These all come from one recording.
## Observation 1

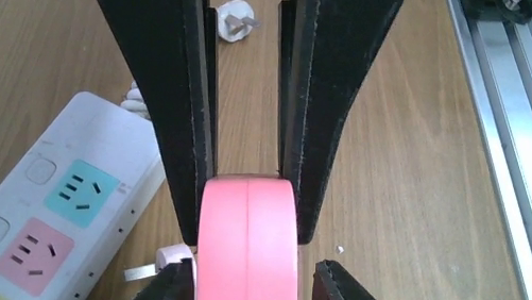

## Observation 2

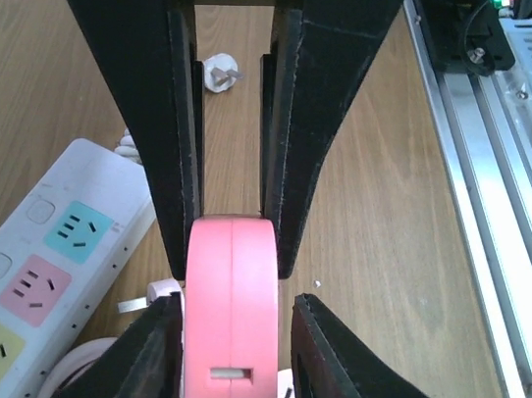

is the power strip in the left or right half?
left

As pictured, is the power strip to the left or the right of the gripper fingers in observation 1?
left

